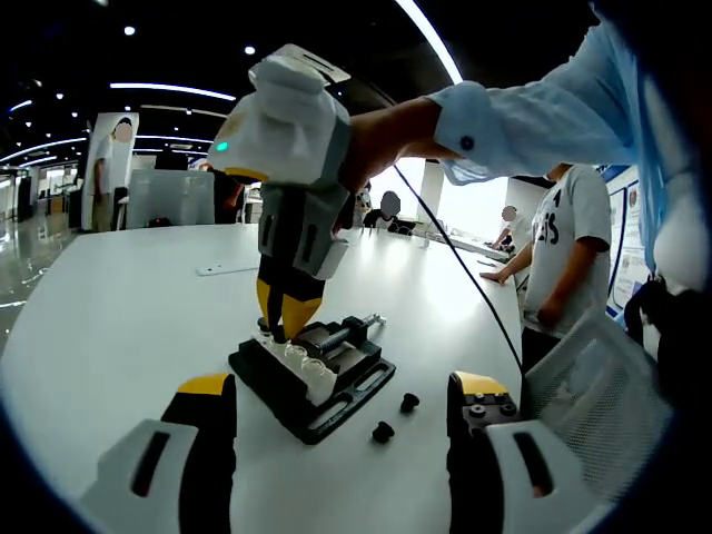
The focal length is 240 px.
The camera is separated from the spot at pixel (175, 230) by 0.724 m.
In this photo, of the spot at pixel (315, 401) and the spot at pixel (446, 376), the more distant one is the spot at pixel (446, 376).
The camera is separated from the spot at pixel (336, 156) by 0.129 m.
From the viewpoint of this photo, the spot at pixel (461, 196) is 4.479 m away.
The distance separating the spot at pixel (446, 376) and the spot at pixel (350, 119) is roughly 0.303 m.
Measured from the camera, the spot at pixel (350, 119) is 0.144 m away.
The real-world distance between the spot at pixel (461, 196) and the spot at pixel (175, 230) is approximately 5.075 m.
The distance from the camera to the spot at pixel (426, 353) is 0.315 m.
